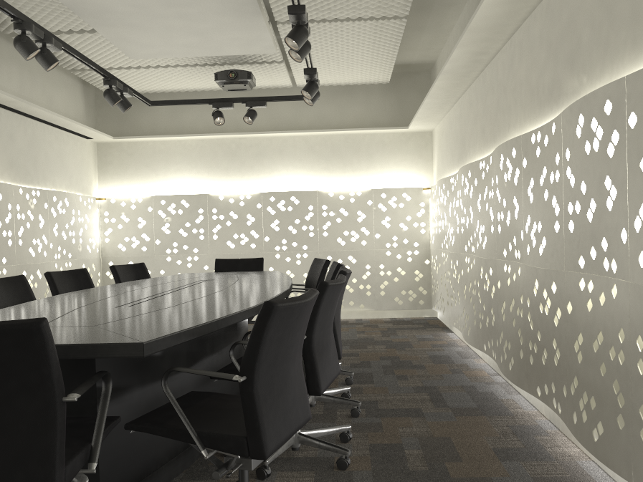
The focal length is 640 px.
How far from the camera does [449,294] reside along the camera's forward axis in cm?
558

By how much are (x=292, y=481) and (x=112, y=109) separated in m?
5.66

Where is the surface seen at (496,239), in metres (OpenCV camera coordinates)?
(1.04, -0.01, 3.80)

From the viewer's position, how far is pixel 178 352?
8.29 ft

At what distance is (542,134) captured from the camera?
9.63 feet

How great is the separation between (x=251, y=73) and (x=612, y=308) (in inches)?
160

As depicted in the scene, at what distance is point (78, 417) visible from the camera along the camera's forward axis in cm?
196

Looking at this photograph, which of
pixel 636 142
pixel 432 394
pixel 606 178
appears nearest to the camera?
pixel 636 142

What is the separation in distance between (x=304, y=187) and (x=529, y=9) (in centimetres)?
404

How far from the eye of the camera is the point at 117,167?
7.05 m

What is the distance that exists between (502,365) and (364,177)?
361cm

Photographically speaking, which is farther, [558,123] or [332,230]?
[332,230]

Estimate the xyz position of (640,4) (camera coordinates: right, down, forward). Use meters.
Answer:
(1.02, -0.76, 2.05)

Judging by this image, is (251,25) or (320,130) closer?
(251,25)

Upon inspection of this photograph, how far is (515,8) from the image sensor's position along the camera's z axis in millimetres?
3140

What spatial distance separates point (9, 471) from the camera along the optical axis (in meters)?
1.54

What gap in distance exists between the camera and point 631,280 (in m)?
2.00

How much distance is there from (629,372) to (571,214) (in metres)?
0.72

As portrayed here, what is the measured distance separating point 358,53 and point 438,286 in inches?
103

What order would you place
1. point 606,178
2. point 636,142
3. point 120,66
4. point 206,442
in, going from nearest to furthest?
point 206,442 < point 636,142 < point 606,178 < point 120,66

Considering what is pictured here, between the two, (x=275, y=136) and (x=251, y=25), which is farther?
(x=275, y=136)

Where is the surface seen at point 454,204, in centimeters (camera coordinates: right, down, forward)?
(118, -32, 565)

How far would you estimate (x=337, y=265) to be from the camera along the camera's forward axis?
3.84 meters
